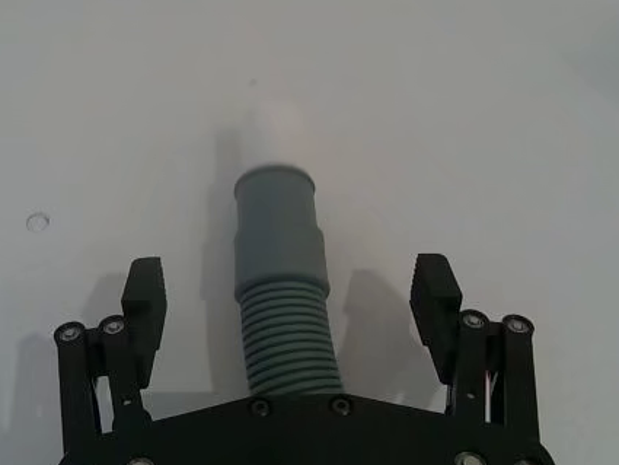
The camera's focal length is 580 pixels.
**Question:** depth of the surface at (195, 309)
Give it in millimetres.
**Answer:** Its depth is about 179 millimetres.

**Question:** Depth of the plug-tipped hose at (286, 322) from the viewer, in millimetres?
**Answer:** It's roughly 154 millimetres from the lens.

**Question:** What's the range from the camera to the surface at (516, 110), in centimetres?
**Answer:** Maybe 21.5 centimetres.

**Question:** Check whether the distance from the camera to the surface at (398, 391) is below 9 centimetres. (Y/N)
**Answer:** N

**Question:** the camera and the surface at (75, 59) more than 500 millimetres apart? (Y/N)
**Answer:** N

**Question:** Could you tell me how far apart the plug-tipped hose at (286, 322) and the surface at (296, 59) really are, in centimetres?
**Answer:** I get 11.6 centimetres.

